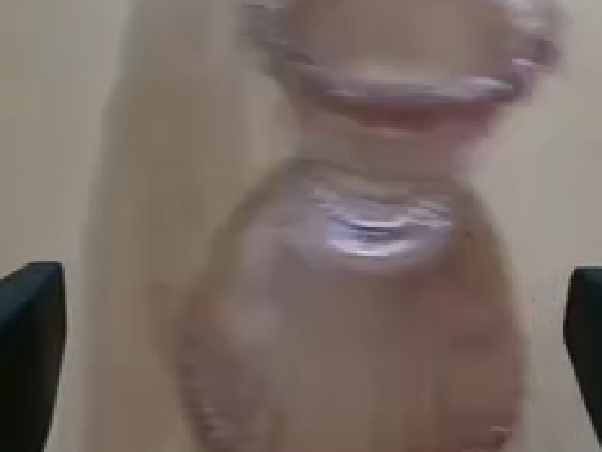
please estimate depth for pixel (11,9)
(in cm) No need to be exact. Digits only. -> 27
Camera distance of pixel (592,228)? (in cm) No need to be exact. Digits only. -> 22
I'd like the distance from the camera to pixel (257,94). (in cm) No need to be exact. Digits only. -> 25
What distance separates pixel (257,94) from pixel (76,182)? (in cm) No need to be exact. Digits only. -> 6
Of the two, pixel (76,182) and pixel (179,409), which one is farther back? -> pixel (76,182)
How far is pixel (205,145) from me, looking through this camera? (in cm) No need to be exact. Digits only. -> 23
Estimate the camera's range to pixel (140,226). (in cm) No need to be exact. Digits only. -> 22
